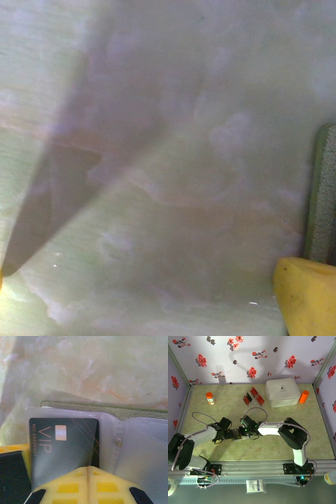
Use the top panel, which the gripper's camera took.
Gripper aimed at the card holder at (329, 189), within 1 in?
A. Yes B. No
B
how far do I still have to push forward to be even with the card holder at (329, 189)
0.3 in.
